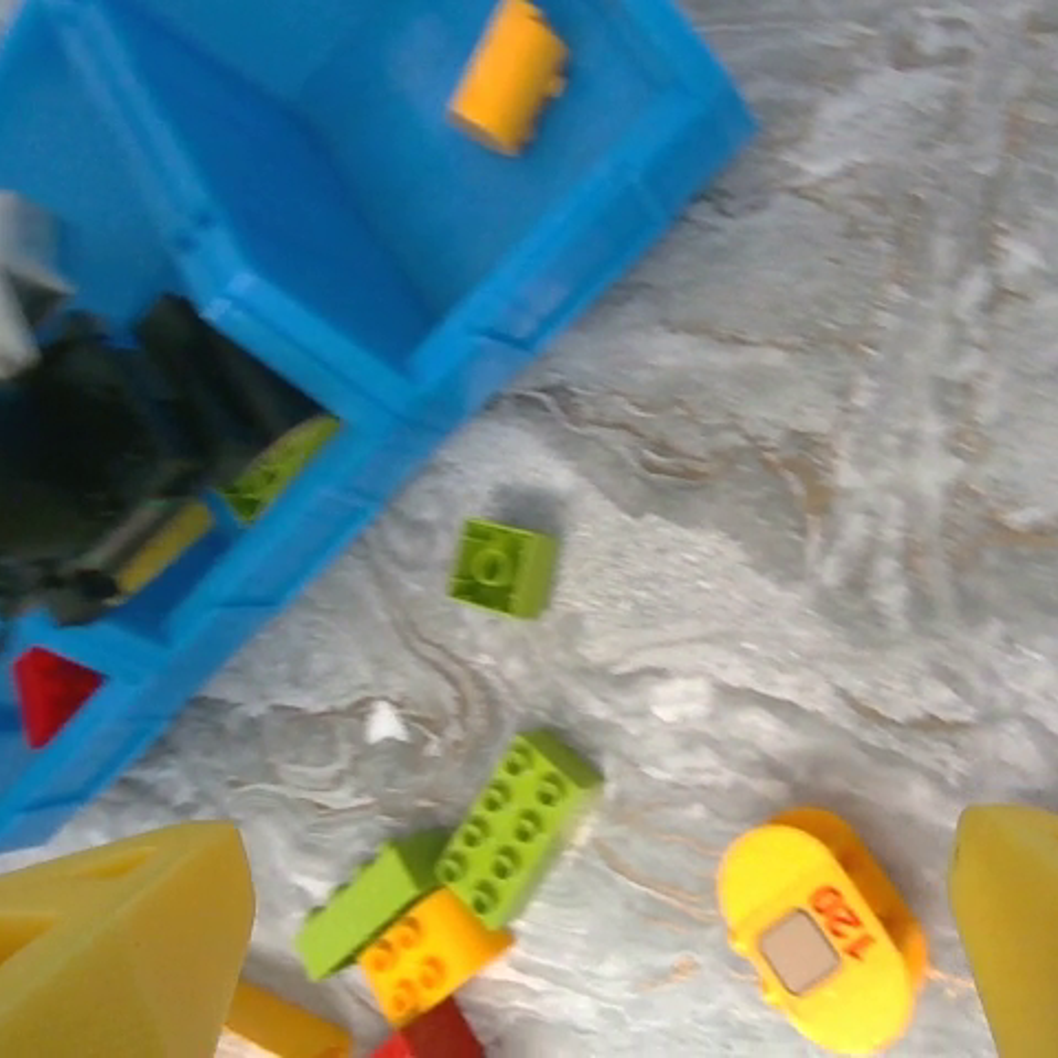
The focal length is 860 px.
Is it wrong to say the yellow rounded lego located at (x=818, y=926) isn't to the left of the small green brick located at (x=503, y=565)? no
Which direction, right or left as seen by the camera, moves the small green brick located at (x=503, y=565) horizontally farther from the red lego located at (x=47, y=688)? right
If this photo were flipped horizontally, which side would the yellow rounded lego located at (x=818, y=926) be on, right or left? left
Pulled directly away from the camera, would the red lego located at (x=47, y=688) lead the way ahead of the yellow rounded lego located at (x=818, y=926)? yes
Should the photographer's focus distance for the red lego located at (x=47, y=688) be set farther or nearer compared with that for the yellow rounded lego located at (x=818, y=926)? farther
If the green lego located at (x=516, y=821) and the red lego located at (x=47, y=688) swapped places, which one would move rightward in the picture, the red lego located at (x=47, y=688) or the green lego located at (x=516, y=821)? the red lego
